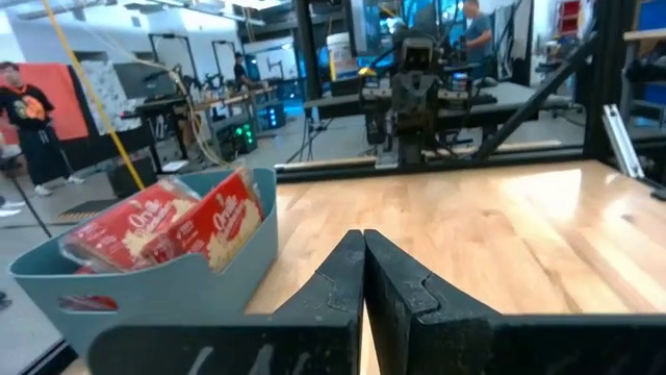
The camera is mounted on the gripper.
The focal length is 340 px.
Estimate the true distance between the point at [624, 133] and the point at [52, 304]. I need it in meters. 0.864
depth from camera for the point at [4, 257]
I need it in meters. 2.749
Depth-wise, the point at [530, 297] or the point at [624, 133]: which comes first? point at [530, 297]
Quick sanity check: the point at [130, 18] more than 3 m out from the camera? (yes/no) Yes
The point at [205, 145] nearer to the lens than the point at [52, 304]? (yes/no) No
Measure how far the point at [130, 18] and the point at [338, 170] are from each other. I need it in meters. 5.445
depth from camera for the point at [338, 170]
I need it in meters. 0.799
